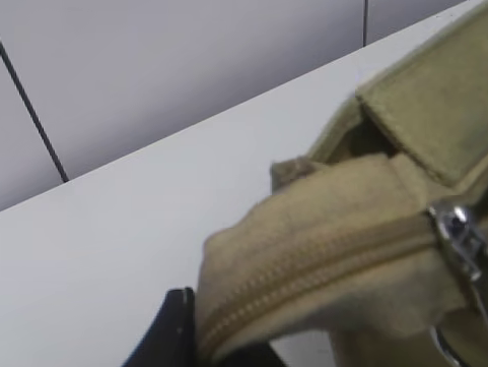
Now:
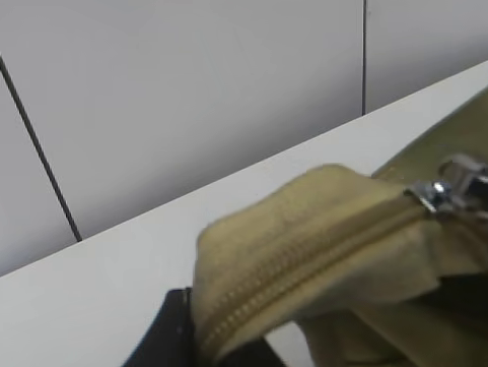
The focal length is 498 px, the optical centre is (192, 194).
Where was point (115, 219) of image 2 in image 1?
[102, 159]
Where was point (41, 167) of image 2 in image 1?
[20, 102]
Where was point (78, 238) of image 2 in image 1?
[64, 177]
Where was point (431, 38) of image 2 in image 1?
out of view
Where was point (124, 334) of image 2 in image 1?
[114, 274]
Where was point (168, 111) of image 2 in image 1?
[156, 41]
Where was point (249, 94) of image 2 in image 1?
[242, 22]
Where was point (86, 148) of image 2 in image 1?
[68, 82]
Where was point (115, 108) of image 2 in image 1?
[97, 37]
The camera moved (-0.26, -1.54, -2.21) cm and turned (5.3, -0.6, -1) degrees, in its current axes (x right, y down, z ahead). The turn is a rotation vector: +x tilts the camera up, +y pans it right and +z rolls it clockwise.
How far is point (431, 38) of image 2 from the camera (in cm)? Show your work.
Same point in image 1: out of view, so can't triangulate
Estimated depth: about 65.0 cm
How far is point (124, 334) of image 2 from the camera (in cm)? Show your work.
Same point in image 1: (114, 274)
Lens distortion: small
Corrected for the turn = (114, 274) rotated by (-5.3, 0.6, 1) degrees = (116, 321)
Shift in y = 321 - 334 = -13 px
Pixels from centre = 321 - 194 = 127 px
Depth = (focal length * move down - pixels from centre * move ahead) / shift = (498 * (-1.54) - 127 * (-2.21)) / (-13) = (-766.92 - (-280.67)) / (-13) = -486.25 / (-13) = 37.4 cm
